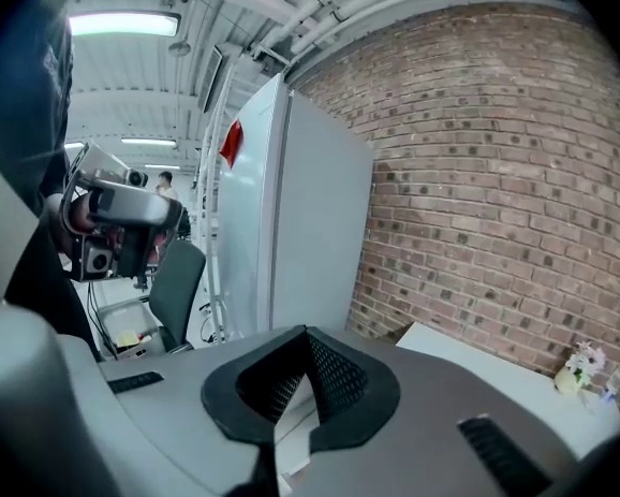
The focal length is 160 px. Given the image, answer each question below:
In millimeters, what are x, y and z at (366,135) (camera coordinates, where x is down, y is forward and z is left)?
(-632, 778, -320)

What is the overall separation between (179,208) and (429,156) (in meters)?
0.862

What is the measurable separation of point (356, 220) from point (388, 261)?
26.3 cm

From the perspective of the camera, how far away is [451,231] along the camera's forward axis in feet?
1.755

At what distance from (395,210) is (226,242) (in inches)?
30.03

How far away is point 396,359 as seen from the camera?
0.065 meters

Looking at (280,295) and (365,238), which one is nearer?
(280,295)

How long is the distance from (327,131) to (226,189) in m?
0.437

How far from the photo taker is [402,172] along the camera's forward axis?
0.664m

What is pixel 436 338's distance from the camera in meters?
0.526

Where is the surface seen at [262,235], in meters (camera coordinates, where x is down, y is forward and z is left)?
(-0.032, 0.399, 0.121)

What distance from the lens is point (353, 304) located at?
0.922 m

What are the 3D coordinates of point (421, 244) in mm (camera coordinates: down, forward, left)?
(-17, 632, -485)

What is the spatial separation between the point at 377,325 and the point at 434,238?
1.749 ft

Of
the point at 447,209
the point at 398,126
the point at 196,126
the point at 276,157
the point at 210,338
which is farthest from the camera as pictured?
the point at 196,126

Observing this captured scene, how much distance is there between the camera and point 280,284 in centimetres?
48.6

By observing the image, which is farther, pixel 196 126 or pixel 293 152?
pixel 196 126

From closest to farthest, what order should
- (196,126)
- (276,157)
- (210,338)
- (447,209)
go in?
(276,157) → (447,209) → (210,338) → (196,126)

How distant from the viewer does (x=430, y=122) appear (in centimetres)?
52.4

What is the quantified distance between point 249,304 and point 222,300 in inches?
15.03

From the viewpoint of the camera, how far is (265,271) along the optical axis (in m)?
0.430

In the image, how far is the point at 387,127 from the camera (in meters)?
0.679

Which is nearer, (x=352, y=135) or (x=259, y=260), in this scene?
(x=259, y=260)
